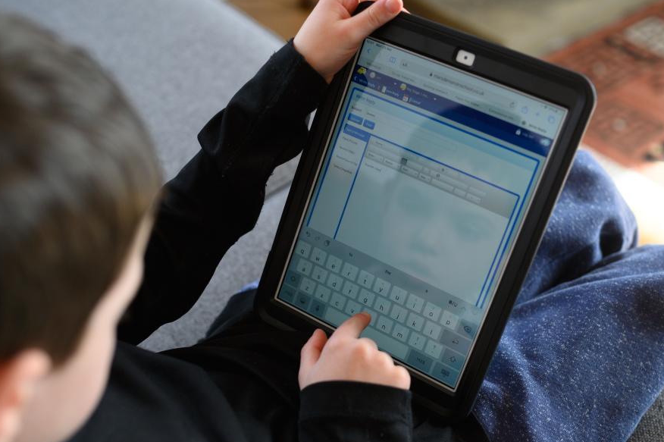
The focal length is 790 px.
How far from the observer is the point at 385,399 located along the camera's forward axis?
0.58 metres

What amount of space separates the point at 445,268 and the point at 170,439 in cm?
24

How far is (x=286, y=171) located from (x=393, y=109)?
404 millimetres

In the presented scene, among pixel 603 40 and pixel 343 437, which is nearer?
pixel 343 437

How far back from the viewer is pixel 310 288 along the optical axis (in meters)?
0.69

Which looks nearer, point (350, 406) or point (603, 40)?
point (350, 406)

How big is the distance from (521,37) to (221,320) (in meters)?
1.27

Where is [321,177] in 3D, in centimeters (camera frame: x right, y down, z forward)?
(-1, -4, 67)

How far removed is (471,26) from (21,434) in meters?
1.64

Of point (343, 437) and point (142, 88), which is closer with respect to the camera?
point (343, 437)

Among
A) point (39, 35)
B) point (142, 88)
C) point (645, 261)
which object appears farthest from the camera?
point (142, 88)

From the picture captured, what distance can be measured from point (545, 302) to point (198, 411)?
1.15ft

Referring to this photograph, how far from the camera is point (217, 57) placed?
113 cm

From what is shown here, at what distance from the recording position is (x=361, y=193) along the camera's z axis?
65cm

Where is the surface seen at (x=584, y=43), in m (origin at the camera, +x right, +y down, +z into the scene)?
(0.61, -0.43, 1.91)

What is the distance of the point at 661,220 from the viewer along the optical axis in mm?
1482

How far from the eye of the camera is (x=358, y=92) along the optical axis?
2.12 feet

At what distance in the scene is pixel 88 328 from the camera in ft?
1.45

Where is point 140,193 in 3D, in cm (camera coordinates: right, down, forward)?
(-10, -1, 43)

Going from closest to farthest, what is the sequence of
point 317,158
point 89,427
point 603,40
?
point 89,427 < point 317,158 < point 603,40

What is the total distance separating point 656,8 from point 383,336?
1730mm

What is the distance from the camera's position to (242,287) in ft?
2.93

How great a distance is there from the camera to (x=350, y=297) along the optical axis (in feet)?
2.21
